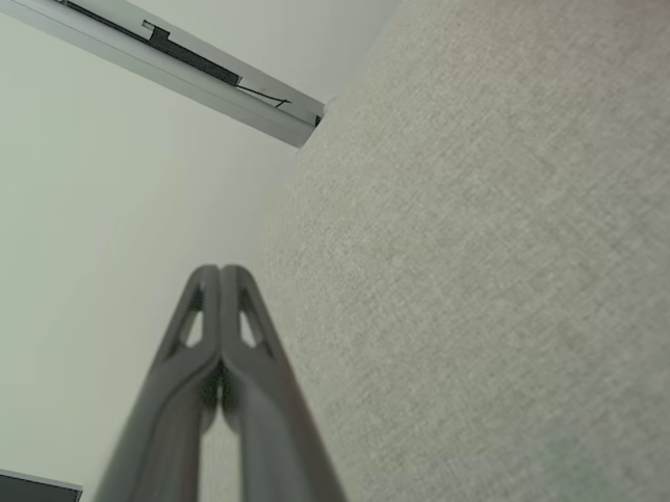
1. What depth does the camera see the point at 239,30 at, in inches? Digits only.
24.4
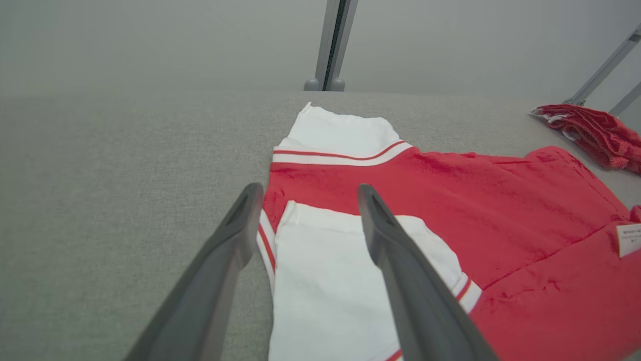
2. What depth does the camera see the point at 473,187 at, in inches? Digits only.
10.2
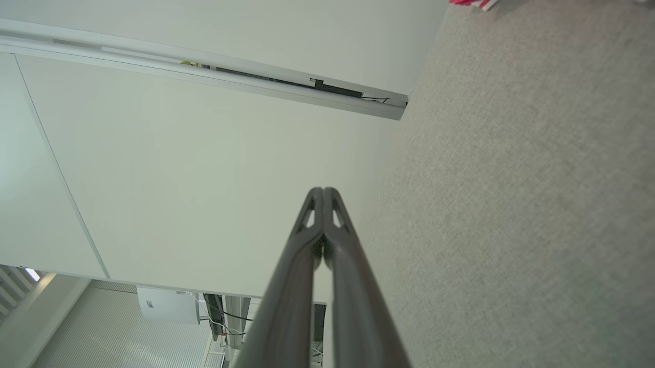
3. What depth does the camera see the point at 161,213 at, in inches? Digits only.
35.4
